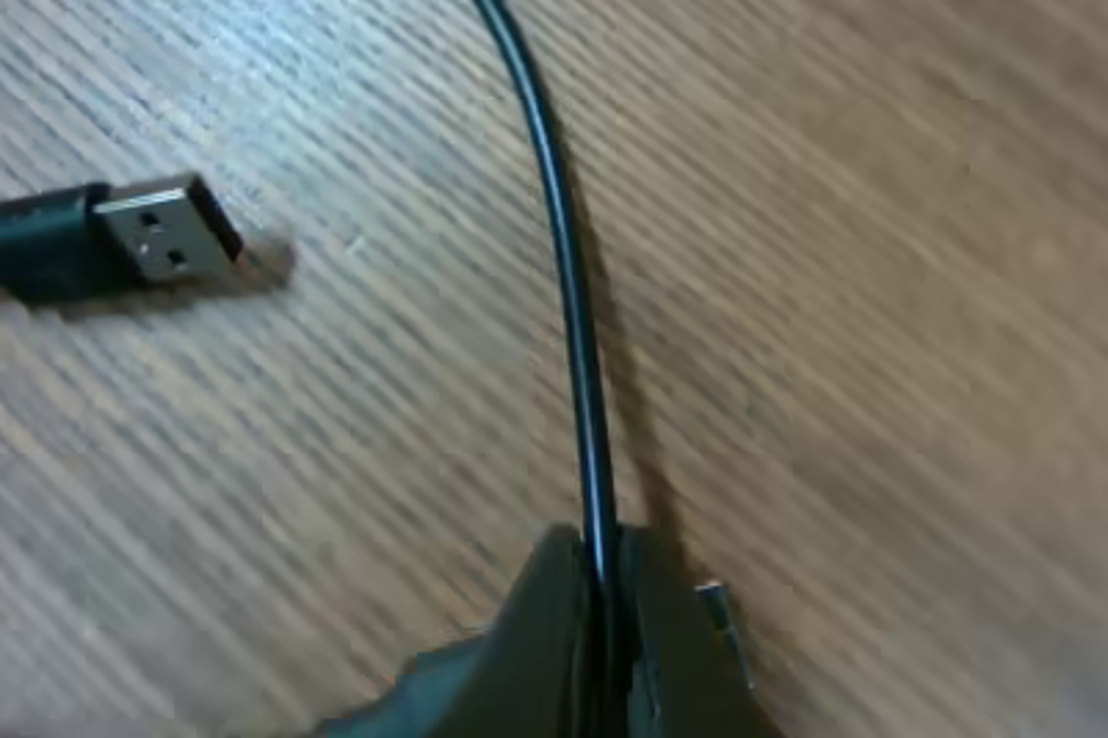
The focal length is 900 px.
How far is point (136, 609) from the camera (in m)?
0.109
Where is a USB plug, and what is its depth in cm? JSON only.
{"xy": [73, 244], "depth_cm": 10.8}
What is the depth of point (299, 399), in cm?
11.2
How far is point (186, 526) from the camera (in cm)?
11.0
